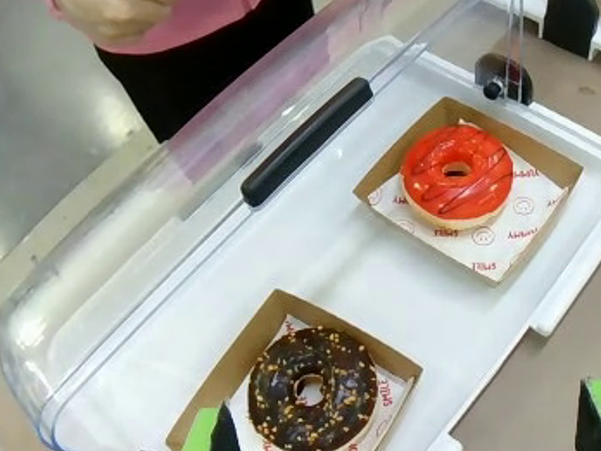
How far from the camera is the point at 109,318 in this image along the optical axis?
1.027 feet

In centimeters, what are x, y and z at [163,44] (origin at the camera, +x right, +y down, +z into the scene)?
(-16.5, -21.0, 70.5)

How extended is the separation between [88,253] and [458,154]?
0.30m

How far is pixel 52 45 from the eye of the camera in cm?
235.6

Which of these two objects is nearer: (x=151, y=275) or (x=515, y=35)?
(x=151, y=275)

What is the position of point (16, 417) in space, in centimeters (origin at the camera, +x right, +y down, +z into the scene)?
(-25.5, 16.6, 49.8)

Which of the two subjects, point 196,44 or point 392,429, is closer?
point 392,429

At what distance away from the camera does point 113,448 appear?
43.6 centimetres

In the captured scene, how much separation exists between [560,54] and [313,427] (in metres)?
0.43

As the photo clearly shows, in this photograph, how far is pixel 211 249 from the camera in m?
0.32

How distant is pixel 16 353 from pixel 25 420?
211 mm

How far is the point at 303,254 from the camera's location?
0.51 metres

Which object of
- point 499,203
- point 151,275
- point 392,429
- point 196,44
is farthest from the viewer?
point 196,44

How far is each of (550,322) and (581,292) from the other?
0.181 feet

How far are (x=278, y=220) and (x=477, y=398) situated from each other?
0.735ft

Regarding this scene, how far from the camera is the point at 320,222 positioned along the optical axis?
1.728 ft

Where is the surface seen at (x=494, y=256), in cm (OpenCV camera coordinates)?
(15.1, 2.5, 47.2)

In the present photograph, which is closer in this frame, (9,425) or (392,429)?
(392,429)

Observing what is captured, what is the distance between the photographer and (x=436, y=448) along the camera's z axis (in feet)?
1.29

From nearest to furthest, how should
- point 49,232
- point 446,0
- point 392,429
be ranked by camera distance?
point 446,0 < point 392,429 < point 49,232

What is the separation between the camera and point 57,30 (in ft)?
7.87

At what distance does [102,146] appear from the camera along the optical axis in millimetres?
1979

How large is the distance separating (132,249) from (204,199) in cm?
5.0
